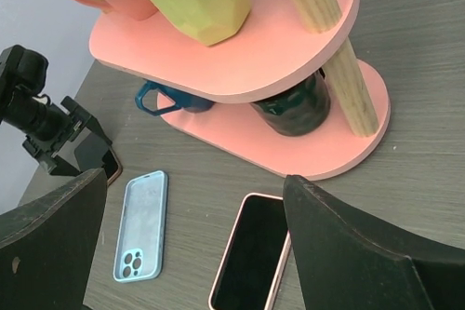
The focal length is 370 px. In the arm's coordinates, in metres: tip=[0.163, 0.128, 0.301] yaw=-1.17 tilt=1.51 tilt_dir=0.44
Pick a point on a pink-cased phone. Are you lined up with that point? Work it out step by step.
Pink-cased phone: pixel (285, 254)
Spot straight below the gripper: (366, 308)
Offset right in the picture ≈ -0.065 m
Offset up in the picture ≈ 0.059 m
Picture right, in the arm's axes = (cos(yaw), sin(yaw)) = (cos(-1.17), sin(-1.17)) = (0.390, -0.921)
Picture up, in the arm's axes = (-sin(yaw), cos(yaw)) = (0.921, 0.390)
Move = offset right × picture right + offset up × picture up = -0.065 × (0.390, -0.921) + 0.059 × (0.921, 0.390) = (0.029, 0.083) m
Target = tip + move = (0.163, 0.128) + (0.029, 0.083) = (0.192, 0.211) m
Length of the move = √(0.029² + 0.083²) = 0.088 m
Lined up (within 0.02 m)? 0.088 ≥ 0.02, so no
